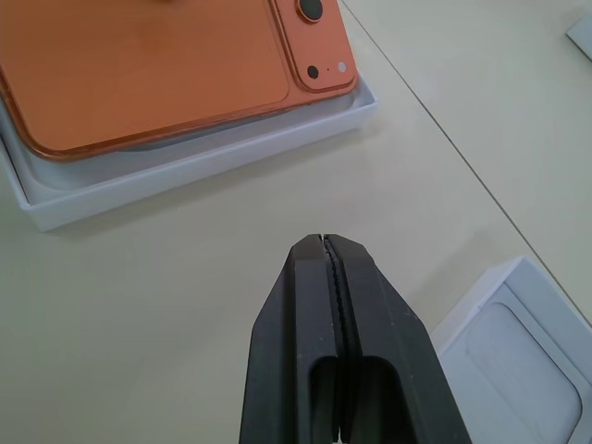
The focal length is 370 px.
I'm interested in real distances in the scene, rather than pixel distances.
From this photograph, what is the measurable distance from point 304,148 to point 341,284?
0.150m

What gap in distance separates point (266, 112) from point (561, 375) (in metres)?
0.215

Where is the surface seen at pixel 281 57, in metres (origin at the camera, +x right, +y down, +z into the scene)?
(-0.005, -0.083, 0.184)

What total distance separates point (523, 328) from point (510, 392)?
0.038 m

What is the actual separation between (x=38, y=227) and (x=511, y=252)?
0.844ft

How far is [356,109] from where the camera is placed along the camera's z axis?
20.9cm

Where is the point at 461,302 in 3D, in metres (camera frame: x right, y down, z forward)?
(0.092, 0.044, 0.196)

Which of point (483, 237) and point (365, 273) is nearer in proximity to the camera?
point (365, 273)

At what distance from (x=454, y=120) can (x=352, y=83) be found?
0.339 ft

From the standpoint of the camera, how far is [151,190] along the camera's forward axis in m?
0.166

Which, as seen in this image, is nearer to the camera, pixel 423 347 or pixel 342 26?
pixel 423 347

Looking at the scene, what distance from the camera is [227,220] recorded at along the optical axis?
178 millimetres

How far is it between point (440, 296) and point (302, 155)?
4.30 inches

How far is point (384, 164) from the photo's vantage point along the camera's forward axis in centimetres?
22.6

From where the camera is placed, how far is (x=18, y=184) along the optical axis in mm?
141

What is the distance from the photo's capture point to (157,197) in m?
0.173

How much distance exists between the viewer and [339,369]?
0.198 feet

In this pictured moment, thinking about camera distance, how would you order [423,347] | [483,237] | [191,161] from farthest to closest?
[483,237] > [191,161] > [423,347]

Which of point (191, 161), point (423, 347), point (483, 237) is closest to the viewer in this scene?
point (423, 347)

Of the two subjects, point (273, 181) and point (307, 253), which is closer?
point (307, 253)

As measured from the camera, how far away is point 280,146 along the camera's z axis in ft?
0.651

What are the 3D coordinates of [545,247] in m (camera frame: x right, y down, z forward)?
(0.170, 0.017, 0.241)

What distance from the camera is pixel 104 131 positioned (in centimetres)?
14.1
